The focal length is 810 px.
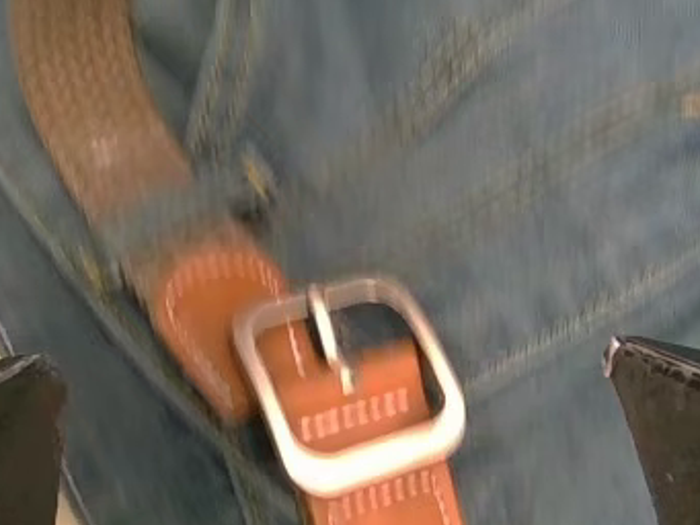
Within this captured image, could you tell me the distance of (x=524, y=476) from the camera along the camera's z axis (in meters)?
0.184

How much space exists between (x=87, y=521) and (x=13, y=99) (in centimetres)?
10.3

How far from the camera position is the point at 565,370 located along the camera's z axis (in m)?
0.194

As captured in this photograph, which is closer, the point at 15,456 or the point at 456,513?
the point at 15,456

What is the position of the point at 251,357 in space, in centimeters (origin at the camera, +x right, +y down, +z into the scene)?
(-2.0, 1.9, 16.3)

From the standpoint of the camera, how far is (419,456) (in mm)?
162

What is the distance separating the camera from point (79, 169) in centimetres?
18.7

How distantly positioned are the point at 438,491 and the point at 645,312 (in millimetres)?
72

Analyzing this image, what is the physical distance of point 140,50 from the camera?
20.3 cm

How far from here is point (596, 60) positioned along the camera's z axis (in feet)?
0.751

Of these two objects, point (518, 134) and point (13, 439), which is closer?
point (13, 439)

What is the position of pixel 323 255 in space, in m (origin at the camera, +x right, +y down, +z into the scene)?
(-0.007, -0.002, 0.198)

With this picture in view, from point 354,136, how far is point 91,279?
2.99 inches

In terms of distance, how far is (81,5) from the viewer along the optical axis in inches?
7.66

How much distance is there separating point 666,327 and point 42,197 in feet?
0.502

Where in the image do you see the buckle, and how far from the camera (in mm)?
(350, 384), 166 mm

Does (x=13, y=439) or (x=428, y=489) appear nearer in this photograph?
(x=13, y=439)

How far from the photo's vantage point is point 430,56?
0.729 feet
